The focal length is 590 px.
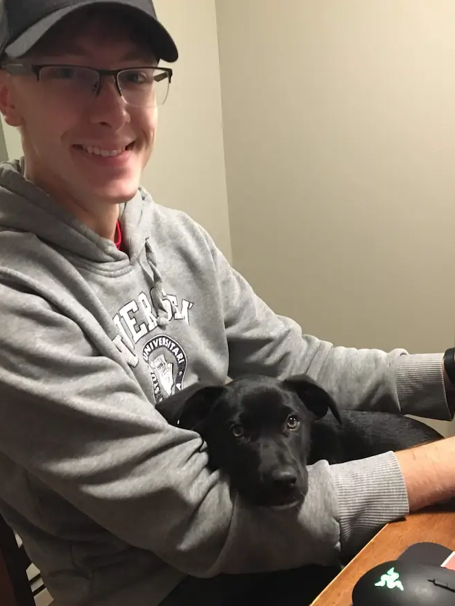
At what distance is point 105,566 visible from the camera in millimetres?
844

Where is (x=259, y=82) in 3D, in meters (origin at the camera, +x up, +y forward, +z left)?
(0.68, 1.83, -0.10)

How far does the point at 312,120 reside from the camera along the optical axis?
177 cm

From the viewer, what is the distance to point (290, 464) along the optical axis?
87 cm

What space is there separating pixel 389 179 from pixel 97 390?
124 cm

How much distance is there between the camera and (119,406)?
0.75 metres

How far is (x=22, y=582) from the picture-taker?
37.8 inches

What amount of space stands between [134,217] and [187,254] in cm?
12

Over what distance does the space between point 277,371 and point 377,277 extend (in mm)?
746

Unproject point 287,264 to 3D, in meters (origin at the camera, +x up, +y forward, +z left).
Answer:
(0.13, 1.98, -0.20)

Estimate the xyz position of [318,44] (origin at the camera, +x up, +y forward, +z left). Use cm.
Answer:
(73, 169, -26)

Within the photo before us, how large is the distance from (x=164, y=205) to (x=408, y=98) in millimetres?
743

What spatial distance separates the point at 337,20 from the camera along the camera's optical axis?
164 centimetres

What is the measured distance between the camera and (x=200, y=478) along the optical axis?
2.46 ft

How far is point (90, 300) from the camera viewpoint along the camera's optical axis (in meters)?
0.85

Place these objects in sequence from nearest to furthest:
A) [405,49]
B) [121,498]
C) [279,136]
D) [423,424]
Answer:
[121,498]
[423,424]
[405,49]
[279,136]

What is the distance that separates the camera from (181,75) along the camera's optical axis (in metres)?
1.74

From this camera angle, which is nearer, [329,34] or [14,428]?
[14,428]

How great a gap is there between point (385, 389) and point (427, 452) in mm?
323

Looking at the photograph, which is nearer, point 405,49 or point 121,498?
point 121,498

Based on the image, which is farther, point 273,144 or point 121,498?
point 273,144

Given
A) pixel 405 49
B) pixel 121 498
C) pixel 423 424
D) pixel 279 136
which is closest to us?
pixel 121 498

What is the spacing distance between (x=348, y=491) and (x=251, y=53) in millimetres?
1474
